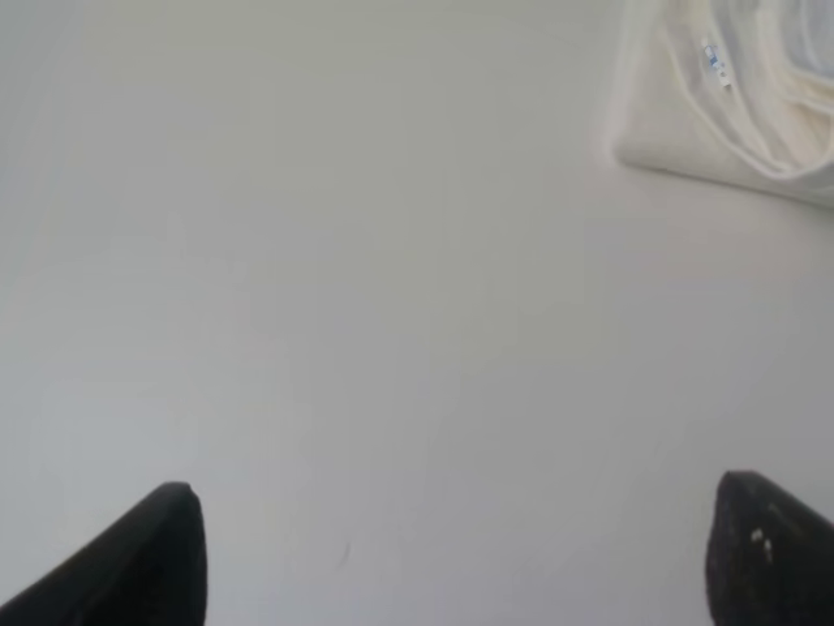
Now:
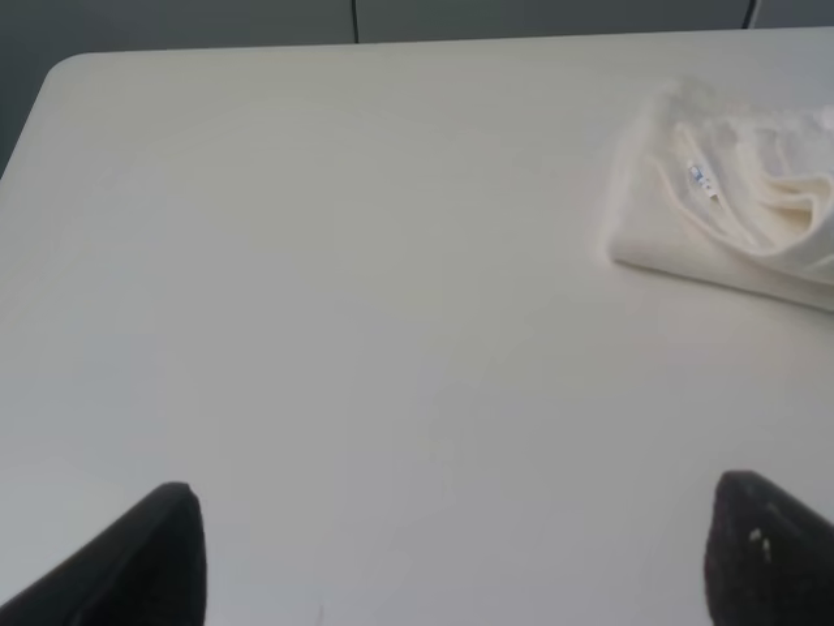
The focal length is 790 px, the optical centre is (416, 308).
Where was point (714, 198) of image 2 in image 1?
[728, 89]
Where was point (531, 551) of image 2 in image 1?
[538, 488]
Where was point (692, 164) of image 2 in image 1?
[707, 44]
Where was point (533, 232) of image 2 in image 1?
[534, 133]
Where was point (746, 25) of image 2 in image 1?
out of view
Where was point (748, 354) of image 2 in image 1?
[754, 265]
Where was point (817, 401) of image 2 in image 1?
[820, 314]
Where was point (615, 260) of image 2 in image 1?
[621, 160]
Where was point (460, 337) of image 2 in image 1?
[462, 265]
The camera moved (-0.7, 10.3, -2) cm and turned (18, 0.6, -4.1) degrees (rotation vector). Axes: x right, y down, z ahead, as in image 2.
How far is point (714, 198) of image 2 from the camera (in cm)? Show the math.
Match in image 1: (728, 89)
Lens distortion: small
Without the rotation = (728, 89) rotated by (-18, -0.6, 4.1) degrees = (714, 364)
Parallax in y = 364 - 198 = 166 px
Pixels from centre = 364 - 308 = 56 px
Depth = (focal length * move down - pixels from centre * move ahead) / parallax = (790 * 10.3 - 56 * (-2)) / 166 = (8137 - (-112)) / 166 = 8249 / 166 = 49.7 cm
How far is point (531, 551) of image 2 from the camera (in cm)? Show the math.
Match in image 1: (538, 488)
Lens distortion: small
Without the rotation = (538, 488) rotated by (-18, -0.6, 4.1) degrees = (521, 789)
Parallax in y = 789 - 551 = 238 px
Pixels from centre = 789 - 308 = 481 px
Depth = (focal length * move down - pixels from centre * move ahead) / parallax = (790 * 10.3 - 481 * (-2)) / 238 = (8137 - (-962)) / 238 = 9099 / 238 = 38.2 cm
